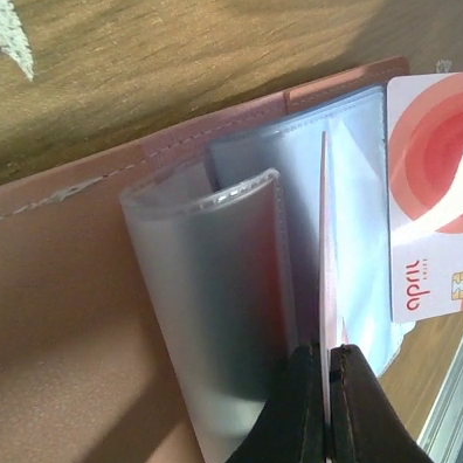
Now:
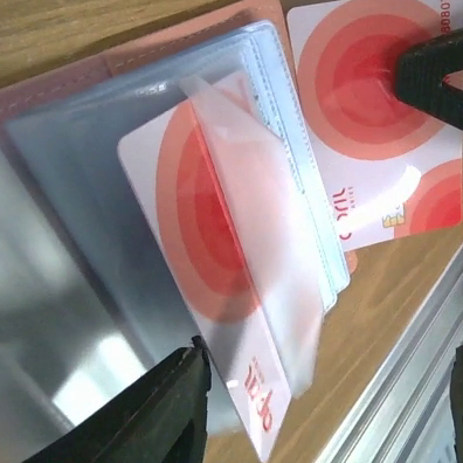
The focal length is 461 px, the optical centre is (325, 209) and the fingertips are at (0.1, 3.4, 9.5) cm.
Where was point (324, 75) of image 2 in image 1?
[416, 146]
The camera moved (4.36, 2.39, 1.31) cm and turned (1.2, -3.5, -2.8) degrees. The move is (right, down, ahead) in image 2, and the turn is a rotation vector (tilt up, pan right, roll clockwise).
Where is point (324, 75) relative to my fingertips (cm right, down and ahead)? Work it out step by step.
In image 1: (416, 146)
Lens distortion: small
With the camera's turn undone = (416, 146) rotated by (-1.2, 3.5, 2.8) degrees = (448, 160)
Disparity in x = 448 - 324 = 124 px
Pixels from centre = 448 - 325 = 123 px
Depth = (focal length * move right - pixels from centre * move ahead) / disparity = (461 * 4.36 - 123 * 1.31) / 124 = (2009.96 - 161.13) / 124 = 1848.83 / 124 = 14.9 cm
Right of the camera = (x - centre x) * depth / focal length = (324 - 325) * 14.9 / 461 = 0.0 cm
Down from the camera = (y - centre y) * depth / focal length = (75 - 209) * 14.9 / 461 = -4.3 cm
Offset = (right, down, depth) - fingertips = (0.0, -4.3, 14.9) - (0.1, 3.4, 9.5) = (-0.1, -7.7, 5.4) cm
Between the fingers? no
